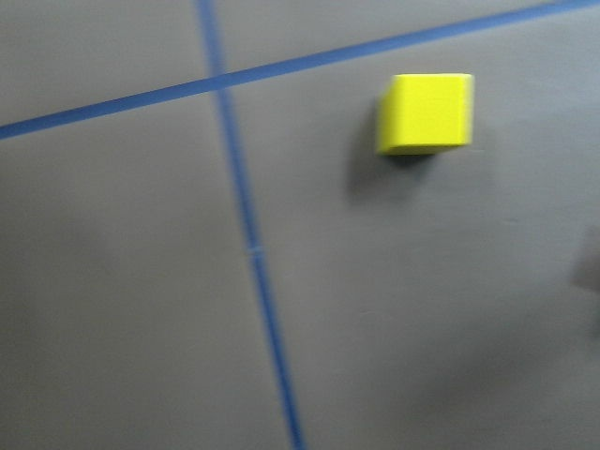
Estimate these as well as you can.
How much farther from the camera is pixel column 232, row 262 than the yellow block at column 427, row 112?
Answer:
5.0 centimetres
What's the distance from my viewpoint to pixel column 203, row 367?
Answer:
34.5 centimetres
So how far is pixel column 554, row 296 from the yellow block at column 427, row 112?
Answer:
19.1 centimetres
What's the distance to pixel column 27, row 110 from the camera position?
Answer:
32.9 centimetres
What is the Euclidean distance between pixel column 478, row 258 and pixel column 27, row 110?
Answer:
36.8 centimetres
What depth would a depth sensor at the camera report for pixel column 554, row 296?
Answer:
35.4 centimetres
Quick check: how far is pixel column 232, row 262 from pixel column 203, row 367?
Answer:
8.6 centimetres
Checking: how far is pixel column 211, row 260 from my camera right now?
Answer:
34.1 centimetres
